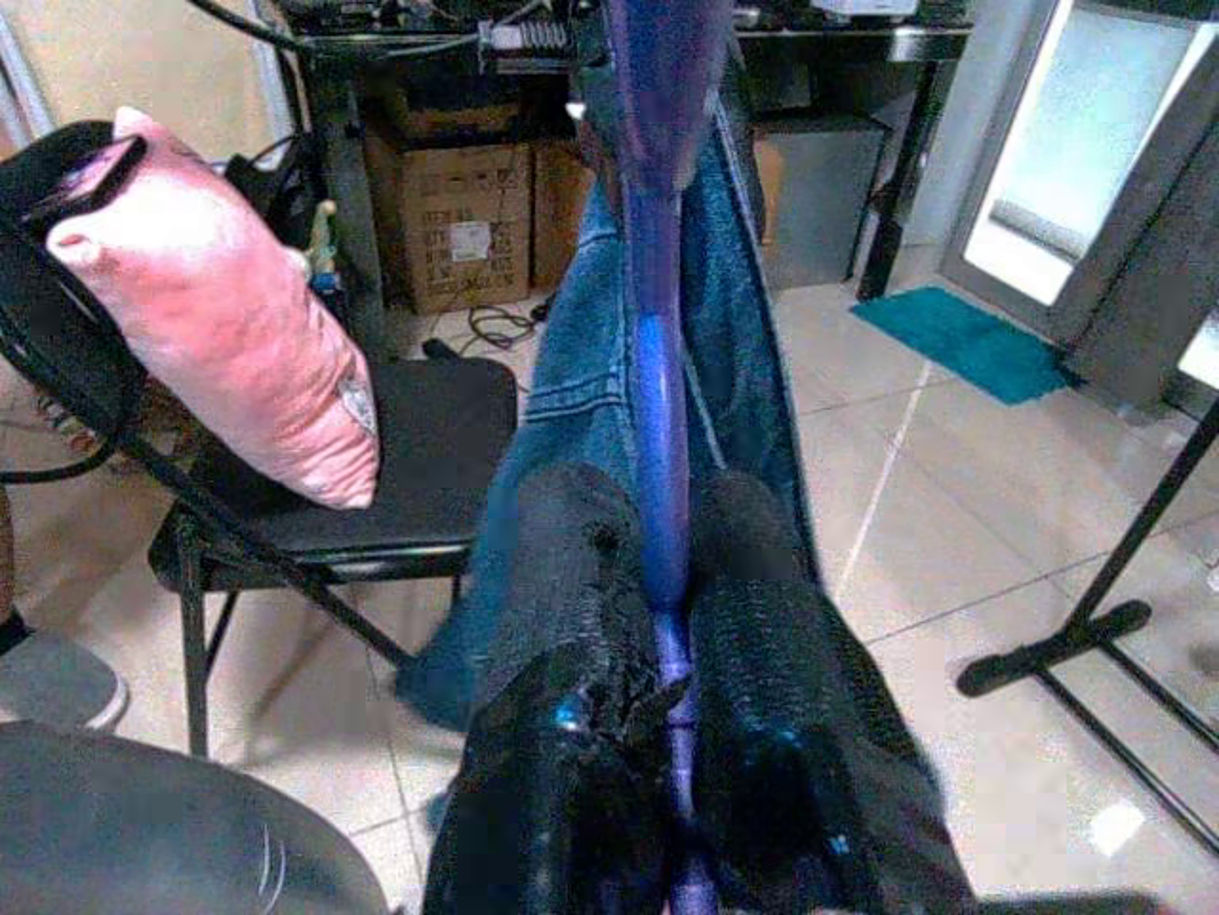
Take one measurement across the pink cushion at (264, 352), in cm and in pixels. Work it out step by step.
True span ≈ 35.7 cm
Opposite edges: (114, 202), (378, 466)
Span in the image = √((378 − 114)² + (466 − 202)²) = 373 px
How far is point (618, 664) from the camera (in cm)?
6.3
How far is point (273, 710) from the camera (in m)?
1.015
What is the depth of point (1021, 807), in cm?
90.6
